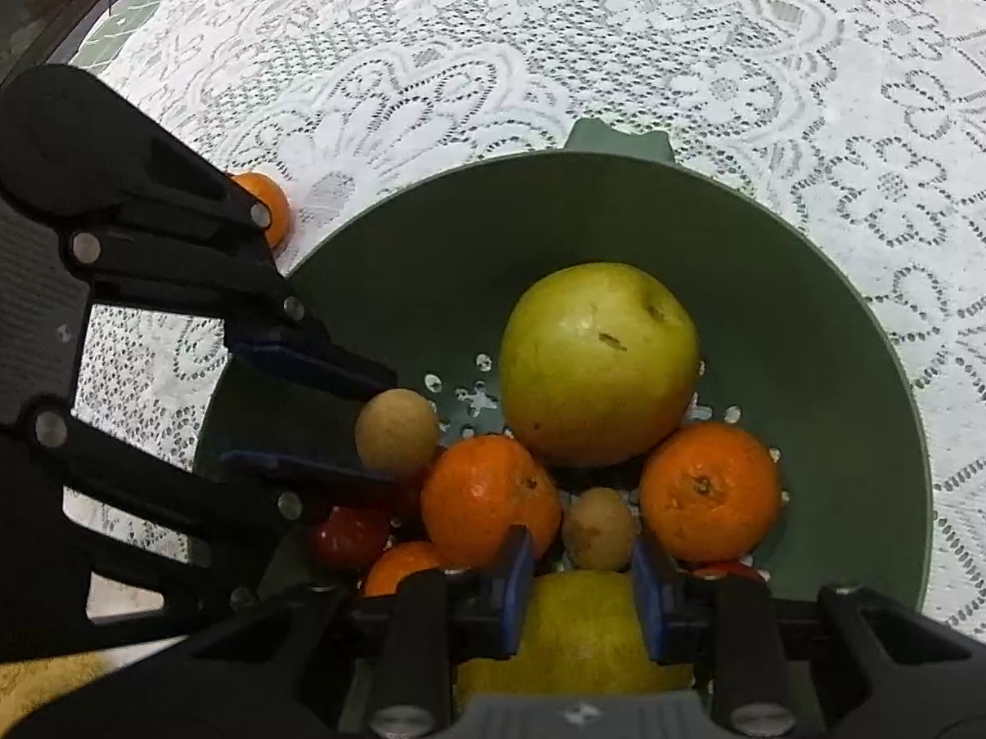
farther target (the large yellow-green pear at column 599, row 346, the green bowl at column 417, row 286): the green bowl
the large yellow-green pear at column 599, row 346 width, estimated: 6 cm
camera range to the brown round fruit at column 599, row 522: 18 cm
